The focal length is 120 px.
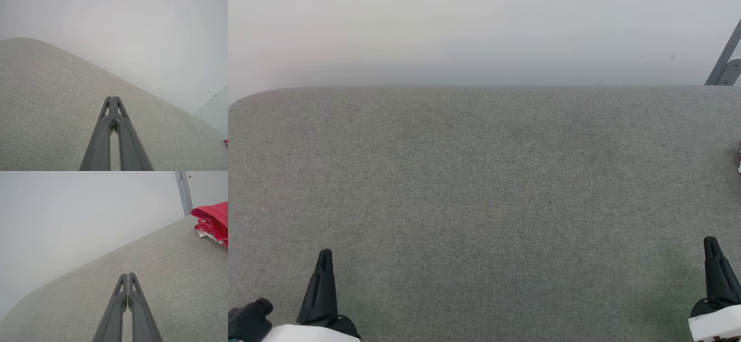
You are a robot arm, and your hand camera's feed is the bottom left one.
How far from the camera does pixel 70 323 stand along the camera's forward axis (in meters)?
0.252

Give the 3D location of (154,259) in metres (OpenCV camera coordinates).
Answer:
(0.091, 0.006, 0.256)

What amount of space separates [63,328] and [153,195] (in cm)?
55.1

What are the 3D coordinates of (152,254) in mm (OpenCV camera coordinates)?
(92, -6, 273)

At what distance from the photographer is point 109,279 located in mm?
287

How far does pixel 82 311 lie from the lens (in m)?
0.256

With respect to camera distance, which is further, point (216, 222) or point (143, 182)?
point (143, 182)

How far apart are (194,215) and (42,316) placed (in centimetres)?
45.3

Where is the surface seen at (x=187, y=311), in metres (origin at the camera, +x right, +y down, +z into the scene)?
(0.101, 0.076, 0.150)

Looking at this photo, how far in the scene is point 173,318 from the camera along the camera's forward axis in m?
0.155

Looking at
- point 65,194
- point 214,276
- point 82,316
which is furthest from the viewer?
point 65,194

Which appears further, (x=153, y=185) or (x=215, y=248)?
(x=153, y=185)

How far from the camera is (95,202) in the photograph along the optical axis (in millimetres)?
482

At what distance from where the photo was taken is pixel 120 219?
511 mm

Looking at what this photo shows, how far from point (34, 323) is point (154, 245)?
375mm

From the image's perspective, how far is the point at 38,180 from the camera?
44.3 cm

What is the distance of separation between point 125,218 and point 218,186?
0.457 m

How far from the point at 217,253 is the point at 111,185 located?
439 mm

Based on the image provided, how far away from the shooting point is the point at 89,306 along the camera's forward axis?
257 mm

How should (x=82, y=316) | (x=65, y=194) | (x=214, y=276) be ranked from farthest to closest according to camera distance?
1. (x=65, y=194)
2. (x=82, y=316)
3. (x=214, y=276)

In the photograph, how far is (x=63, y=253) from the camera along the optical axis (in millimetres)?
564

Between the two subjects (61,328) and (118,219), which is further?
(118,219)

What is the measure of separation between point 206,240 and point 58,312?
376 mm
